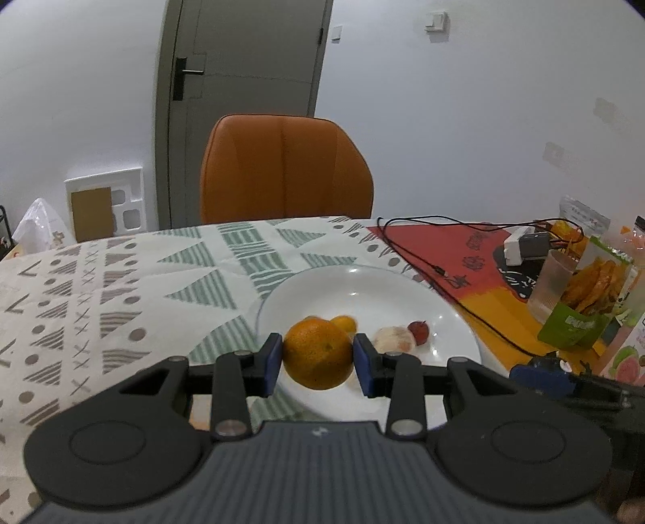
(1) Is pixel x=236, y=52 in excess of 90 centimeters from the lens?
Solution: yes
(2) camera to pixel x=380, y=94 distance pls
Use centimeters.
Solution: 108.0 centimeters
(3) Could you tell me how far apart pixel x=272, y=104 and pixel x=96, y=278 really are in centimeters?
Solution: 145.1 centimeters
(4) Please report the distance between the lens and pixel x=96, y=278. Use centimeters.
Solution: 29.4 centimeters
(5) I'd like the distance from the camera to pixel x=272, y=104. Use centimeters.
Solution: 143.3 centimeters
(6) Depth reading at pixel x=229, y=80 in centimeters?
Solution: 125.2 centimeters
